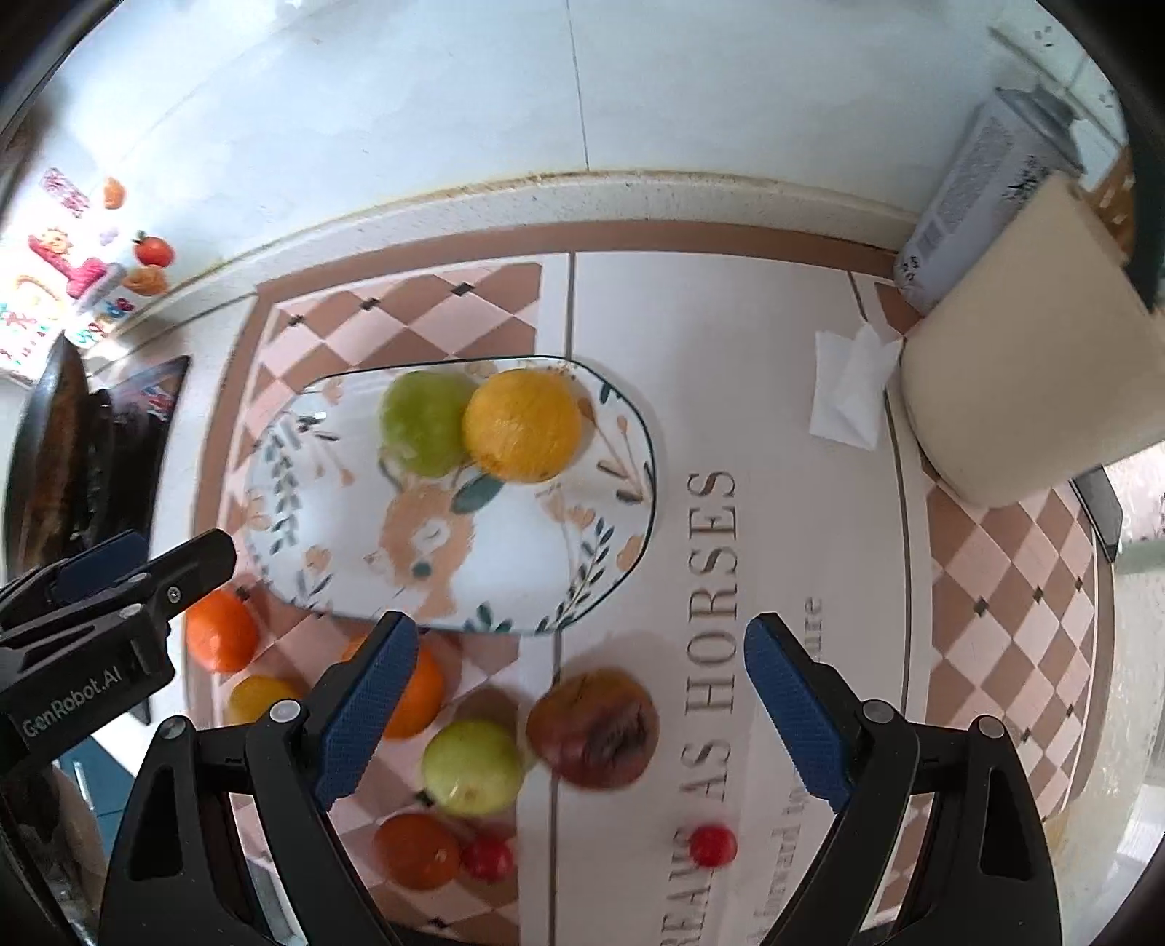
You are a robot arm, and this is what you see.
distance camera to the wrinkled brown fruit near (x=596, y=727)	7.1 inches
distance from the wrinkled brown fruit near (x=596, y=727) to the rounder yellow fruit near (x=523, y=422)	5.7 inches
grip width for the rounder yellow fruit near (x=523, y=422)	2.4 inches
